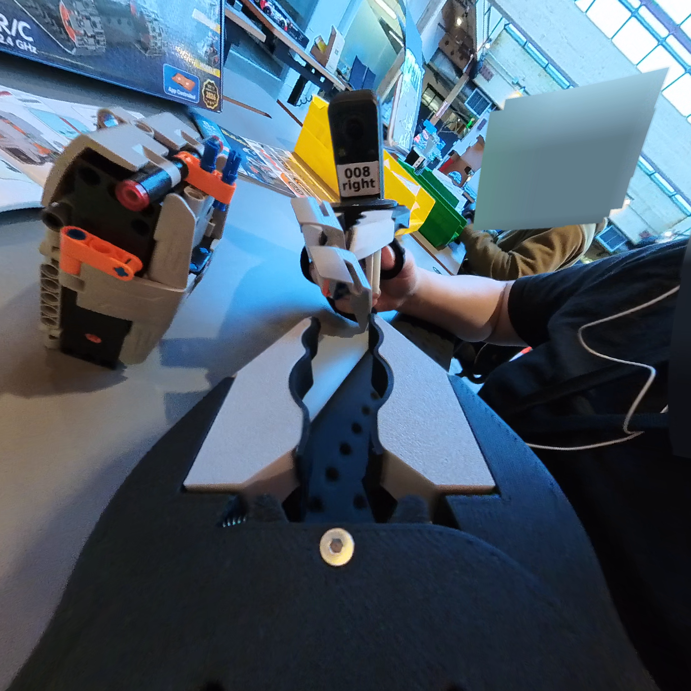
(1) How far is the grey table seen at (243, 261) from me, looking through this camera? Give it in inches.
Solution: 11.0
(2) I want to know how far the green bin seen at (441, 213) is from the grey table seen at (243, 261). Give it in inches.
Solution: 31.0
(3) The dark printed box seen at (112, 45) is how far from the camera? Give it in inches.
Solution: 10.9
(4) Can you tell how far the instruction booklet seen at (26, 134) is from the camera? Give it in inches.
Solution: 8.0
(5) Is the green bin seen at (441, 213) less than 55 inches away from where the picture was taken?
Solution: Yes
